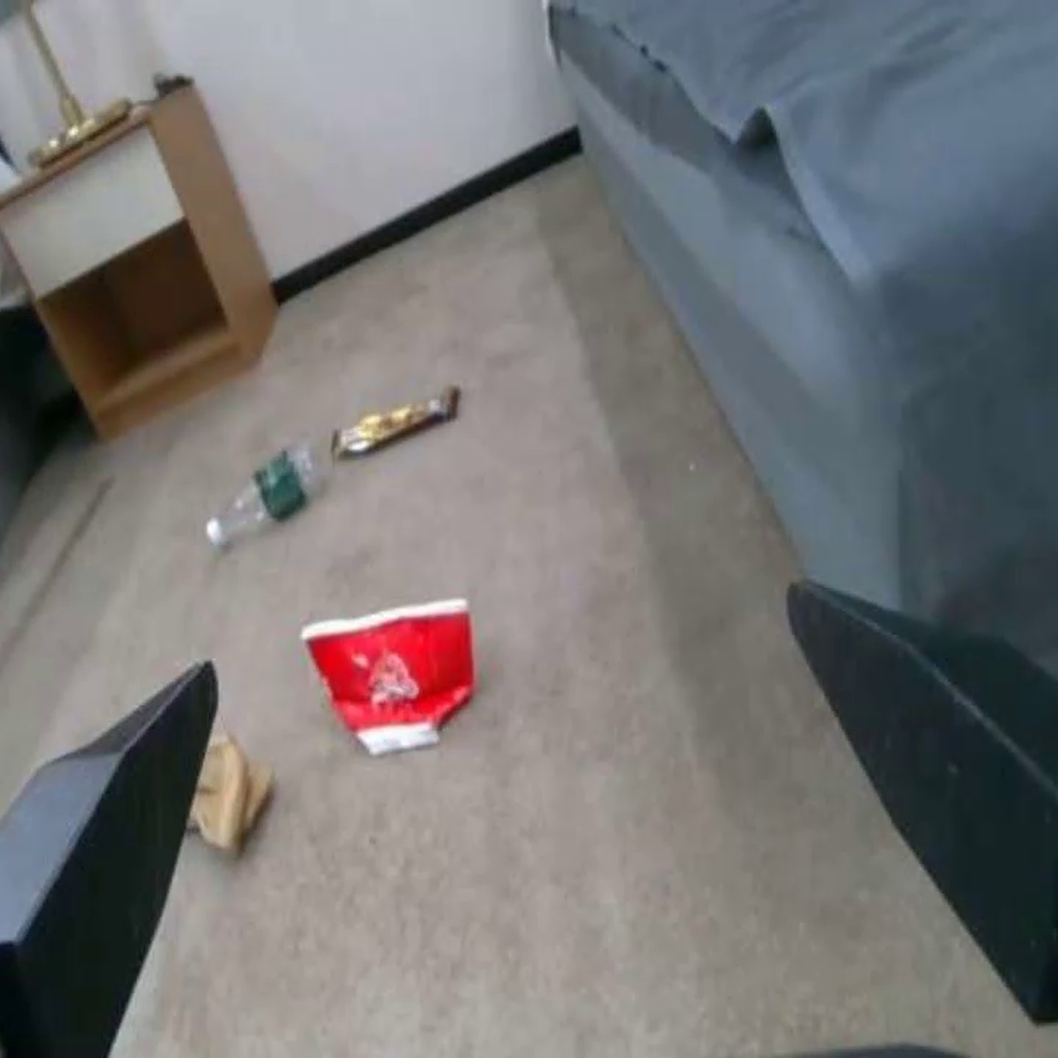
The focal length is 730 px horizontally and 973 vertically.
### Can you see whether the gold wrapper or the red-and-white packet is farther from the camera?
gold wrapper

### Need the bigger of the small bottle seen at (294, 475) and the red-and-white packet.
small bottle

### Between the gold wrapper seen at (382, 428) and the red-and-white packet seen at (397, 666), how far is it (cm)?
48.9

